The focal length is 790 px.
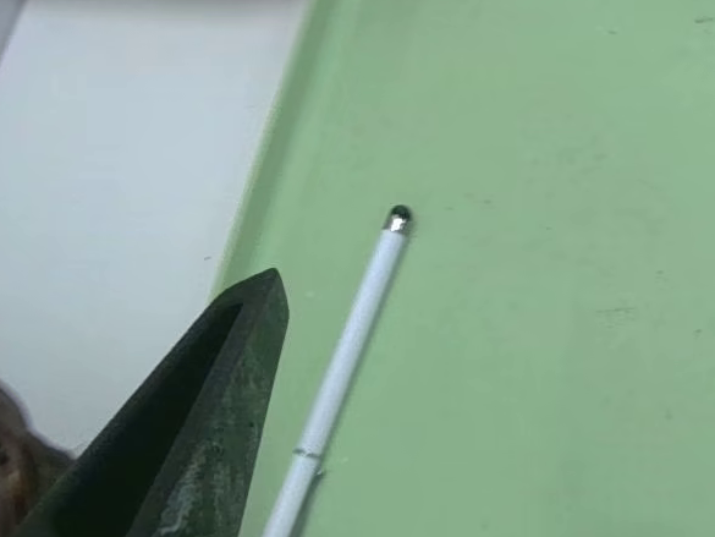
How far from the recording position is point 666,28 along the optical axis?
27.3 cm

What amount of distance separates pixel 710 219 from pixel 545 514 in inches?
4.30

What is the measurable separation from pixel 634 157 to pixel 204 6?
8.27 inches

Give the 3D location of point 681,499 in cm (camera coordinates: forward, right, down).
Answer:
(21.8, 9.6, 6.9)

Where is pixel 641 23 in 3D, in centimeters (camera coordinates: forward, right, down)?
(27.8, 10.3, -8.9)

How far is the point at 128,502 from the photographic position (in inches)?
3.41

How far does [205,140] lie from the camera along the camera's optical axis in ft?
1.143

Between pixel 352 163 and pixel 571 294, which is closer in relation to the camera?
pixel 571 294

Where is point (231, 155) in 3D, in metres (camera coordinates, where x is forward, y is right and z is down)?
(0.340, -0.049, -0.045)

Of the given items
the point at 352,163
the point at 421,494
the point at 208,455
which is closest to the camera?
the point at 208,455

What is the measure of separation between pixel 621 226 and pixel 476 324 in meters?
0.059

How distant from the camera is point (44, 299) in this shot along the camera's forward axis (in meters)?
0.357

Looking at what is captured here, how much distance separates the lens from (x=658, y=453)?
225 millimetres

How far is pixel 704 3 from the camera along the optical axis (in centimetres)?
27.0

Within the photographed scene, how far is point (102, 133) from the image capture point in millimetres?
375

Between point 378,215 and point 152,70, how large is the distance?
0.141 metres

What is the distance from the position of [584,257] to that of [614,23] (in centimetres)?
9.2

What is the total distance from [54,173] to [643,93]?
0.256 meters

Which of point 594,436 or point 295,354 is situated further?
point 295,354

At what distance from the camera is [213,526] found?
0.094m

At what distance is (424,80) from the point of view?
1.013 feet

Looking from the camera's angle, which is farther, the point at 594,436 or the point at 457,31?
the point at 457,31

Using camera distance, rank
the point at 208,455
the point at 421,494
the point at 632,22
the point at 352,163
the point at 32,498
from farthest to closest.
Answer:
the point at 352,163 → the point at 632,22 → the point at 421,494 → the point at 32,498 → the point at 208,455
